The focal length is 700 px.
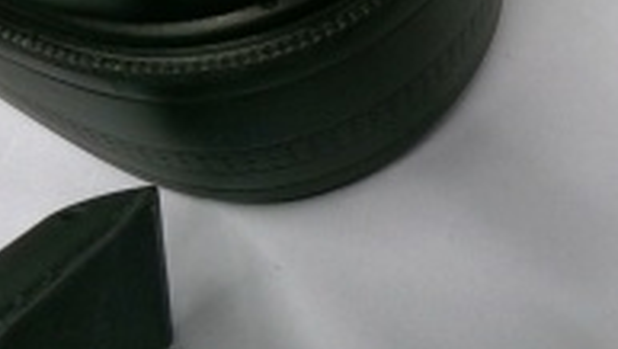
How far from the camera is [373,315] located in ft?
0.350

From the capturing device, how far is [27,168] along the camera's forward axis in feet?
0.429

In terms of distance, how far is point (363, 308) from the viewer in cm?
10.7

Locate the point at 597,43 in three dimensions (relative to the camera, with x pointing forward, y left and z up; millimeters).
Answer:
(117, -51, 24)

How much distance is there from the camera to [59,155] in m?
0.127

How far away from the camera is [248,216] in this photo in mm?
118

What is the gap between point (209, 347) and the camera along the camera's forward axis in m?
0.110

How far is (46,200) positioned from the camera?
0.385ft

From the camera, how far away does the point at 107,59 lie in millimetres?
85

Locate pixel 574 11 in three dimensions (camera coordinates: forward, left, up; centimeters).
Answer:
(12.0, -4.8, 3.0)

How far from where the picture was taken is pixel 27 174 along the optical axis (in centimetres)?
12.8
